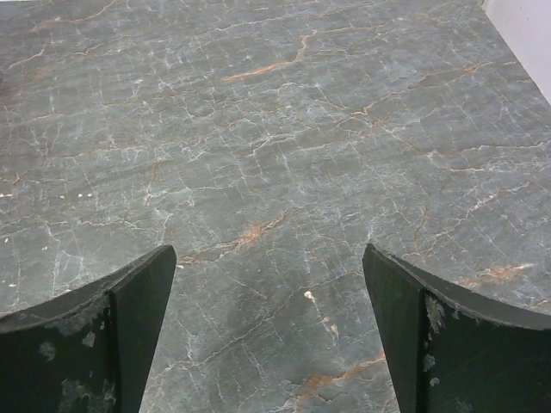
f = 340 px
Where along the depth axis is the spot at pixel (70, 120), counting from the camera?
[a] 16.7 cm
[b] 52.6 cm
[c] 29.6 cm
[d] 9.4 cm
c
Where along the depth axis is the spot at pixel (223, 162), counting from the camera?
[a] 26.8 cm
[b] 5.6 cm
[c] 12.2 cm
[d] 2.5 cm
a
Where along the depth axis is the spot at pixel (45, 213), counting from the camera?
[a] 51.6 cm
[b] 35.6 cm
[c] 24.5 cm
c
